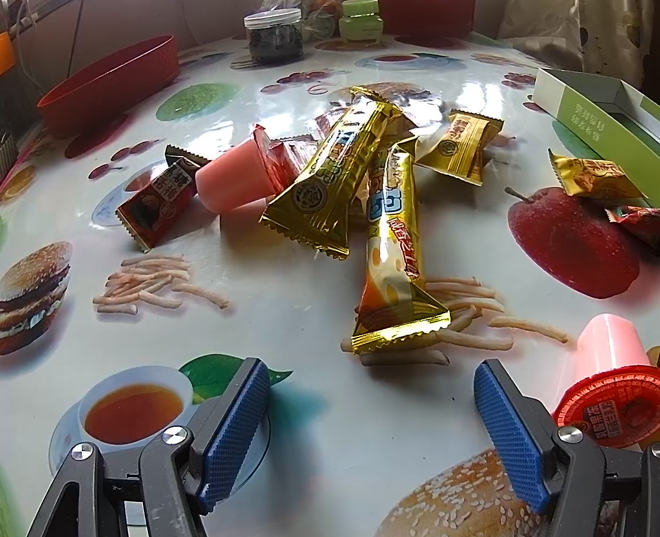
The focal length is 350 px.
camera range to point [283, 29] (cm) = 33.8
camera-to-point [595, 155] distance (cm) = 20.5
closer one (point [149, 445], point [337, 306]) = point [149, 445]
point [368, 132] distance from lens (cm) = 16.3
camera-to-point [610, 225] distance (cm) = 15.7
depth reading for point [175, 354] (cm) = 13.2
